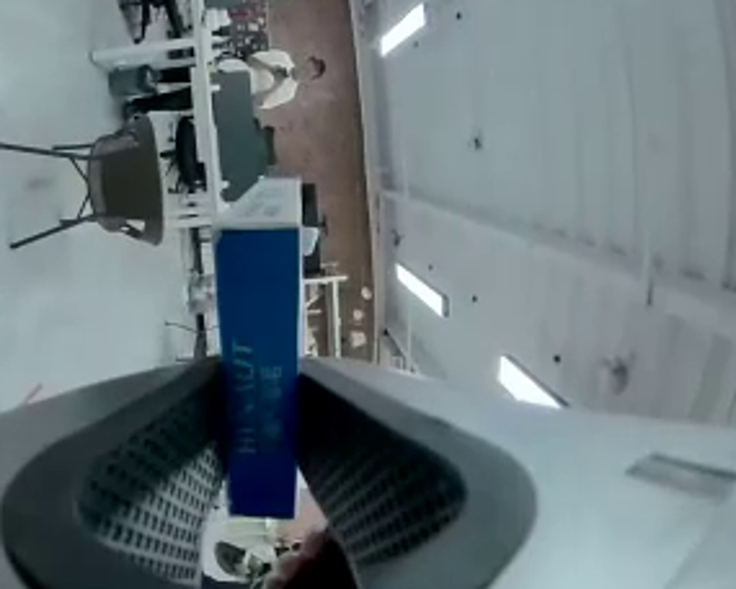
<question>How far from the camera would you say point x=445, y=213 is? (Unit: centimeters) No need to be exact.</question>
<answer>Roughly 393 cm</answer>
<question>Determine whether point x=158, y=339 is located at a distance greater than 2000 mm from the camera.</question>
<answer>Yes</answer>
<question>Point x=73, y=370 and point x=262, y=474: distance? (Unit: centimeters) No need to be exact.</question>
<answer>Roughly 220 cm</answer>
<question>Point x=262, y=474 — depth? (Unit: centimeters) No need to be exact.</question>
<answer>Roughly 11 cm</answer>
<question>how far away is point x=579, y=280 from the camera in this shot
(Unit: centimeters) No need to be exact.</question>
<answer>Roughly 261 cm</answer>
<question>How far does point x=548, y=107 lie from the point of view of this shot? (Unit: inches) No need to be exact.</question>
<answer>Roughly 97 in</answer>
